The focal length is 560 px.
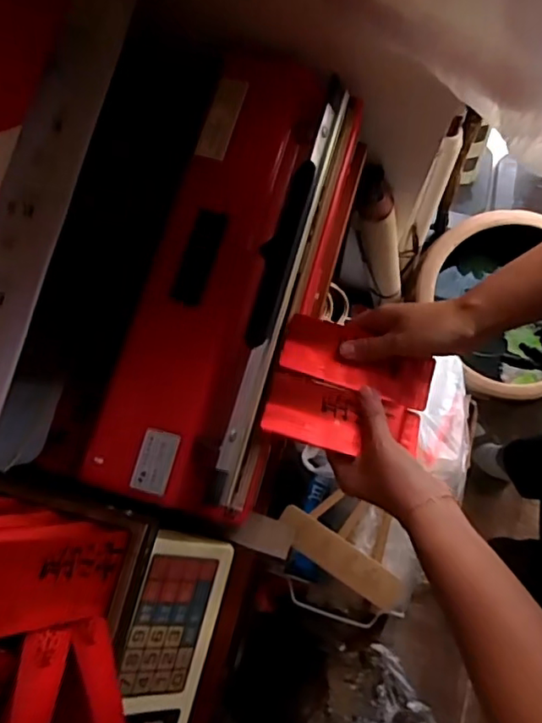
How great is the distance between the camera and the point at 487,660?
359mm

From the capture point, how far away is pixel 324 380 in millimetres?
498

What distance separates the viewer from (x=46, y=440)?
547mm

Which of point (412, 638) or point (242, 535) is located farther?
point (412, 638)

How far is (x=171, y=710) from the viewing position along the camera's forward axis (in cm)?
50.2

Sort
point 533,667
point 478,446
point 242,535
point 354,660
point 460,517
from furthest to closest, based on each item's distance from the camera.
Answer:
point 478,446 > point 354,660 > point 242,535 > point 460,517 > point 533,667

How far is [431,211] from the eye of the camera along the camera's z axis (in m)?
0.94

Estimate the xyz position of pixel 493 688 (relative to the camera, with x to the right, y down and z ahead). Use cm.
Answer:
(13.4, 19.5, 34.5)

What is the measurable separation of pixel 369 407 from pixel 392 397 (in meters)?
0.03

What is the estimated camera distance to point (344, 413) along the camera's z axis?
49.8 cm

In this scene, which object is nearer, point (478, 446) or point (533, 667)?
point (533, 667)

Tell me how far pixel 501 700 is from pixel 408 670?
0.90 metres

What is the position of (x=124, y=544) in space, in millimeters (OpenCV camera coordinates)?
(-99, 123, 396)

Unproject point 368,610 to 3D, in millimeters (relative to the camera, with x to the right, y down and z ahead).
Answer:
(112, 284, 659)

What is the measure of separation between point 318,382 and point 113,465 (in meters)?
0.19

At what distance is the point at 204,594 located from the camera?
510 mm

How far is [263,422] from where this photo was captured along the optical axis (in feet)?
1.62

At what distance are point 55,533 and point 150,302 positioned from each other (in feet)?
0.80

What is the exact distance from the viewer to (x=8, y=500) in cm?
40.1

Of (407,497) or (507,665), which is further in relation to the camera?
(407,497)

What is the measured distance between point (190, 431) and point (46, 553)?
165 millimetres

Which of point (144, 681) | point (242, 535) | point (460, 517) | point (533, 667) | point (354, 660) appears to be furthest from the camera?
point (354, 660)

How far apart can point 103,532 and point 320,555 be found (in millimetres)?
326
